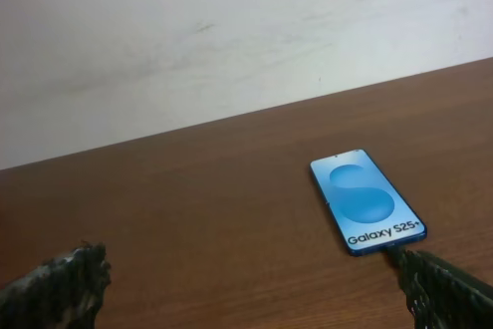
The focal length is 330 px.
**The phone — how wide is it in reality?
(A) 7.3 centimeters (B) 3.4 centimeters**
(A) 7.3 centimeters

